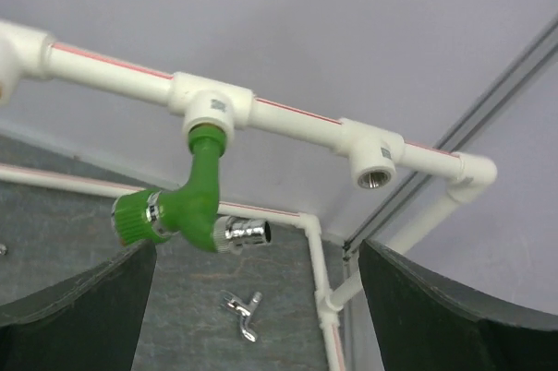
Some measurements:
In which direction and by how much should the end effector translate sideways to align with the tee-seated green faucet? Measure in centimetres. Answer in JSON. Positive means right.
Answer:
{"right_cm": -6.2}
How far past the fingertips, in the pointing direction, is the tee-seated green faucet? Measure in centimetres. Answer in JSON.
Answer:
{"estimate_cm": 5.2}
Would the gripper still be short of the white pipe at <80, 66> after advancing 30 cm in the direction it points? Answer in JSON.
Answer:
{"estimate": false}
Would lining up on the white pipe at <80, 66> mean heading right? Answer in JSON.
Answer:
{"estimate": false}
